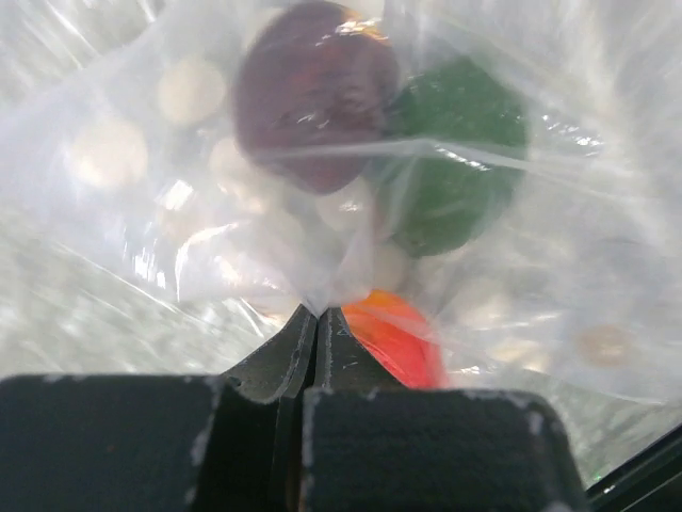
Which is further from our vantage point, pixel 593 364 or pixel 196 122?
pixel 593 364

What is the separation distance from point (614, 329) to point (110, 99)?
317 millimetres

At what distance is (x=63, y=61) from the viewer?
0.727 ft

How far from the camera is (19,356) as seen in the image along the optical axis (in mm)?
296

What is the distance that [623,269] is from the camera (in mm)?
233

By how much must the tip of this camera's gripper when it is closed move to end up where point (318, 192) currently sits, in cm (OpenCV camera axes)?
(-0.5, -5.2, 6.8)

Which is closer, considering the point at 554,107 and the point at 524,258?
the point at 554,107

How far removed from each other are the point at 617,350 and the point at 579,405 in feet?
0.150

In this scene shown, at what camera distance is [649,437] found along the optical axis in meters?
0.272

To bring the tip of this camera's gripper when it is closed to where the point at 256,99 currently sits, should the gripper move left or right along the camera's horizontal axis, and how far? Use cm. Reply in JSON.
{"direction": "left", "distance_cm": 3.6}

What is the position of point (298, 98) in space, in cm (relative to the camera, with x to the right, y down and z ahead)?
(-2.0, -7.8, 20.3)

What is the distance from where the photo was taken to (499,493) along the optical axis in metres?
0.029

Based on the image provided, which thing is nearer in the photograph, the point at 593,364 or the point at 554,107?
the point at 554,107

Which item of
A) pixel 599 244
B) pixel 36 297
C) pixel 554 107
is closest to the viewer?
pixel 554 107

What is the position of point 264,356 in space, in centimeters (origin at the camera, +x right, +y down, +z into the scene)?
(-1.6, 2.1, 9.1)

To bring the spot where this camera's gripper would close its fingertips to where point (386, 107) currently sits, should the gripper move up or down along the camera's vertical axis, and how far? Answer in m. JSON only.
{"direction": "up", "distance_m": 0.093}

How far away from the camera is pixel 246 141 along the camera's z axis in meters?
0.213

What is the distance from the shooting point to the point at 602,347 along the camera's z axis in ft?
0.818

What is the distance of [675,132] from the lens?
0.679 feet

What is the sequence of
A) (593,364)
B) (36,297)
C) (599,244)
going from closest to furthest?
1. (599,244)
2. (593,364)
3. (36,297)

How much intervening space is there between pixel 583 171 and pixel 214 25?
0.669ft

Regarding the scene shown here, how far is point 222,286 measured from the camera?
24.3 cm

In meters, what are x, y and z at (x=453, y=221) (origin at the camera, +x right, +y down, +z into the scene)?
(0.061, -0.020, 0.224)

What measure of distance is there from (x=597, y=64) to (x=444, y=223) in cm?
10.4

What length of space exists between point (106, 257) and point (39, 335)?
0.284ft

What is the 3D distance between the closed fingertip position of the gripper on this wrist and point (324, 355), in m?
0.057
